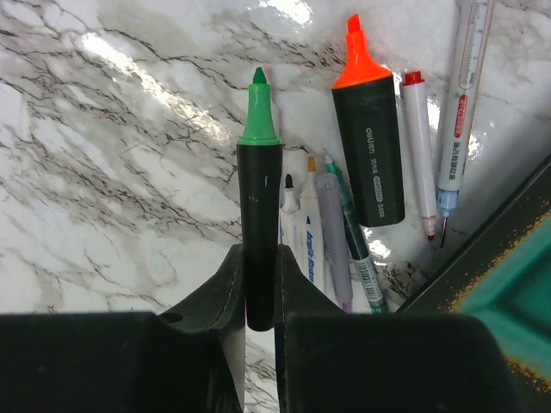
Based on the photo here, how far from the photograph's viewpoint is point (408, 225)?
18.5 cm

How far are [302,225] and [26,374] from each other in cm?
15.9

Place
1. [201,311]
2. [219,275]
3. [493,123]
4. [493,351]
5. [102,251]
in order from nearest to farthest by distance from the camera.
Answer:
[493,351], [201,311], [219,275], [493,123], [102,251]

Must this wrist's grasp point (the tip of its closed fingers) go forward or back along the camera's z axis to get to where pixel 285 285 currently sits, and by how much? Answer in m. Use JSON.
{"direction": "back", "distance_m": 0.051}

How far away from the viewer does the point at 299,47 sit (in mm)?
160

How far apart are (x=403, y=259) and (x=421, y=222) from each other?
2.5 cm

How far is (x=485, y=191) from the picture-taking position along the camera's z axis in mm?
170

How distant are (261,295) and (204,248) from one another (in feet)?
0.308

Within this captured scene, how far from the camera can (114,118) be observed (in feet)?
0.630

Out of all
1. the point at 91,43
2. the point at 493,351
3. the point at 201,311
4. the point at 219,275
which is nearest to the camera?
the point at 493,351

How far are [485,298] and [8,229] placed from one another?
31.4 centimetres

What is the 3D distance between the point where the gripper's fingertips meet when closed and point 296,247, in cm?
4.5

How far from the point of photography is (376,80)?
0.479 ft

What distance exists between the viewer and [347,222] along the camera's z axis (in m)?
0.180

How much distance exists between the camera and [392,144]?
157mm

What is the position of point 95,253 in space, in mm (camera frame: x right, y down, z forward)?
(-127, 32, 235)

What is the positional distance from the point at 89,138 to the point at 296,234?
0.445ft

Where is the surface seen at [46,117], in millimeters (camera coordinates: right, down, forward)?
(-138, -54, 200)

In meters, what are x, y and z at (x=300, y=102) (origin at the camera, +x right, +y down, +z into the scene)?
(0.011, -0.053, 0.170)

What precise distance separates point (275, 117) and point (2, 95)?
166 millimetres

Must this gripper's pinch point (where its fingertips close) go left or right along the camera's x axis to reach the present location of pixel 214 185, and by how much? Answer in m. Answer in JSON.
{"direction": "left", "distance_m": 0.031}

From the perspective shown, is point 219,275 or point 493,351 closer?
point 493,351

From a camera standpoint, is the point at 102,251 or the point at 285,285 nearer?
the point at 285,285

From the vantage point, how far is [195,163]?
19.3 centimetres

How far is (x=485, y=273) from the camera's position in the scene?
6.69 inches

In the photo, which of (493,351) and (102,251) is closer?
(493,351)

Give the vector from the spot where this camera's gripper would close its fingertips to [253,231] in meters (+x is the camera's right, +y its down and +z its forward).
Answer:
(-0.003, -0.011, -0.026)
